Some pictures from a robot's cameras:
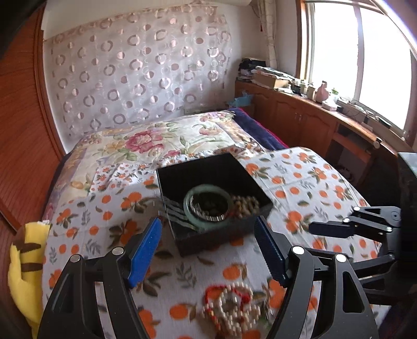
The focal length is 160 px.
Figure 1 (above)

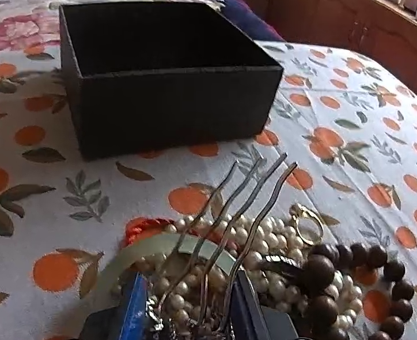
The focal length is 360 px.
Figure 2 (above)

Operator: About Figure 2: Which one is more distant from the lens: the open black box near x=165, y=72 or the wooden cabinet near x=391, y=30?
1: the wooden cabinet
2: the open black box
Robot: 1: the wooden cabinet
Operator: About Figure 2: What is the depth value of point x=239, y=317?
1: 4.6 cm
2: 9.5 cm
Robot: 2: 9.5 cm
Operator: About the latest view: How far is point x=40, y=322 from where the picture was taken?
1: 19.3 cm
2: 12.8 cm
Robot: 2: 12.8 cm
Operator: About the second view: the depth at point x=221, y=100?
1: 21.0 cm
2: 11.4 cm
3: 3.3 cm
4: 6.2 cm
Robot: 1: 21.0 cm
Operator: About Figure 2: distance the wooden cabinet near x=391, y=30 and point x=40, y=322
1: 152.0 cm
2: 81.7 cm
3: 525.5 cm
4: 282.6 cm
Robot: 1: 152.0 cm
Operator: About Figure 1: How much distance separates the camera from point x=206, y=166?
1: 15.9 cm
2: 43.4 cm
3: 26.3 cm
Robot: 3: 26.3 cm
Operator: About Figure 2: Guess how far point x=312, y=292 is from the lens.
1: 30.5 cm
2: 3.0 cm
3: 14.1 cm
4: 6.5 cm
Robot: 3: 14.1 cm
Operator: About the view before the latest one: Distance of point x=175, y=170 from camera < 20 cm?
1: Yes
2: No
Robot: 2: No
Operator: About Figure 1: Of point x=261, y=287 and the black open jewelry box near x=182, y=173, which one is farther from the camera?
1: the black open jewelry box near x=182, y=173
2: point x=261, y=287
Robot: 1: the black open jewelry box near x=182, y=173
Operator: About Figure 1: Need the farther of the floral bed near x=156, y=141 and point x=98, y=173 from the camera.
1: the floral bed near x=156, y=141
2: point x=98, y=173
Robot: 1: the floral bed near x=156, y=141
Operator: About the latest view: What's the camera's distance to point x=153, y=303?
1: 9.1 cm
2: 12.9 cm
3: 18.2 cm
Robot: 2: 12.9 cm
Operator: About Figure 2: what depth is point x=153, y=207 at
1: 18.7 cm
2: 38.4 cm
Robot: 1: 18.7 cm
